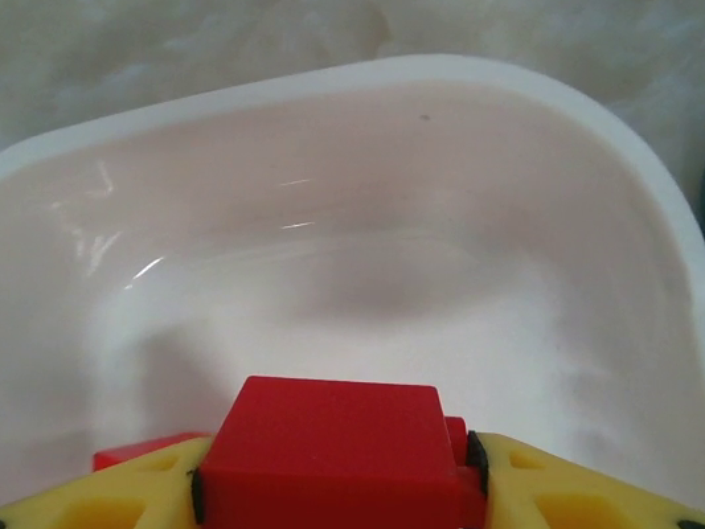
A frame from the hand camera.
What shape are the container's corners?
Rounded
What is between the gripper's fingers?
A red block
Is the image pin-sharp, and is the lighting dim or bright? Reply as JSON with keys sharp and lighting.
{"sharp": false, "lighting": "dim"}
Distance of the red lego located at (328, 476) from the lens? Measure in centimeters.
7.6 cm.
What's the z-distance of the surface at (70, 27) from the camera? Measure in centimeters.
18.1 cm.
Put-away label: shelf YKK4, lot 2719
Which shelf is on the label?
Shelf YKK4
